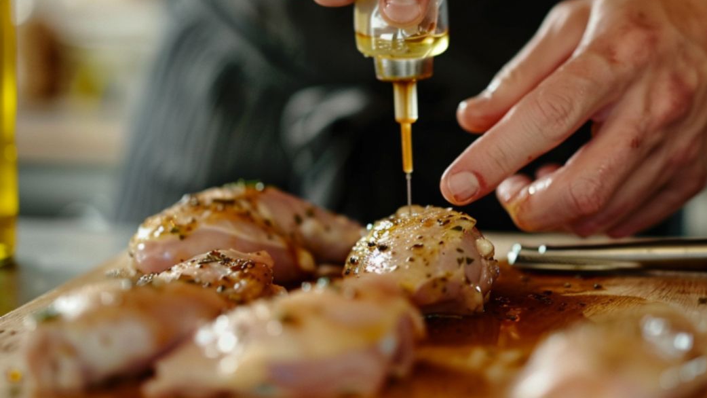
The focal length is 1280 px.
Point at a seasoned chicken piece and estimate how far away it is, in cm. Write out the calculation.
Location: (245, 230)
Opposite edges: (138, 231), (361, 230)
Size in pixels = sqrt((361 - 138)^2 + (231 - 230)^2) = 223 px
Actual size ≈ 11.8 cm
Distance from the camera = focal length * actual size / size in pixels = 1280 * 11.8 / 223 = 67.7 cm
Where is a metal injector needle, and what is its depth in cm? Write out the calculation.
Location: (406, 127)
Opposite edges: (404, 81), (411, 214)
Size in pixels = sqrt((411 - 404)^2 + (214 - 81)^2) = 133 px
Actual size ≈ 6.9 cm
Distance from the camera = focal length * actual size / size in pixels = 1280 * 6.9 / 133 = 66.4 cm
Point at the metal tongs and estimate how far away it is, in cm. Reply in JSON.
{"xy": [634, 255], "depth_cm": 66.5}
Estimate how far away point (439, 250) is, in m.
0.605
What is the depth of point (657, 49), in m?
0.693
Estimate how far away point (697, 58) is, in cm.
71.4
